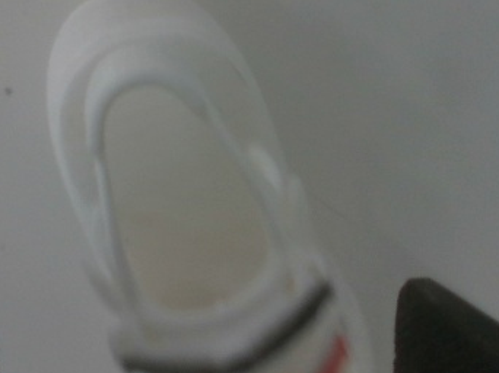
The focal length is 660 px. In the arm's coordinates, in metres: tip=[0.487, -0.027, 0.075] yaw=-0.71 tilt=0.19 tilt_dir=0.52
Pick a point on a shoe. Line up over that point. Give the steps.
Shoe: pixel (181, 197)
Where the gripper would land: (189, 246)
Error right in the picture ≈ -0.001 m
Error up in the picture ≈ 0.012 m
Picture right, in the arm's axes = (cos(yaw), sin(yaw)) = (cos(-0.71), sin(-0.71)) = (0.758, -0.652)
Picture up, in the arm's axes = (-sin(yaw), cos(yaw)) = (0.652, 0.758)
Move = error right × picture right + error up × picture up = -0.001 × (0.758, -0.652) + 0.012 × (0.652, 0.758) = (0.007, 0.010) m
New position = tip + move = (0.487, -0.027) + (0.007, 0.010) = (0.494, -0.017) m
Length of the move = √(0.007² + 0.010²) = 0.012 m
Lined up before the move (within 0.02 m)? 0.012 < 0.02, so yes
